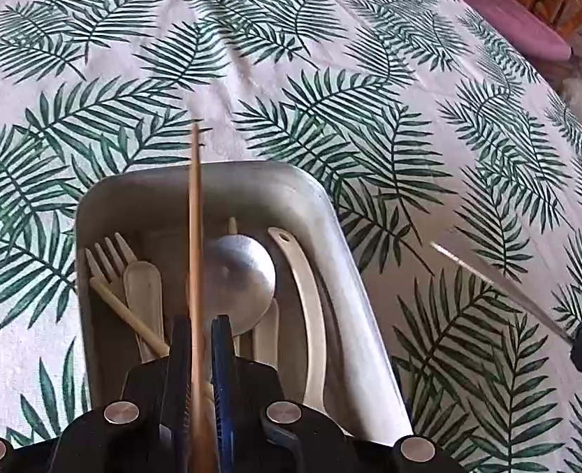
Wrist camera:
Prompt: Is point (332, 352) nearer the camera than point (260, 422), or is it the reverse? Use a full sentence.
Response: Comparing how far point (332, 352) and point (260, 422) are from the camera, the nearer is point (260, 422).

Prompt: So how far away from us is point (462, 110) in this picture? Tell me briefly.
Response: The camera depth at point (462, 110) is 40.7 cm.

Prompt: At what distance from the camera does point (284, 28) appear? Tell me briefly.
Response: The z-distance from the camera to point (284, 28) is 40.5 cm.

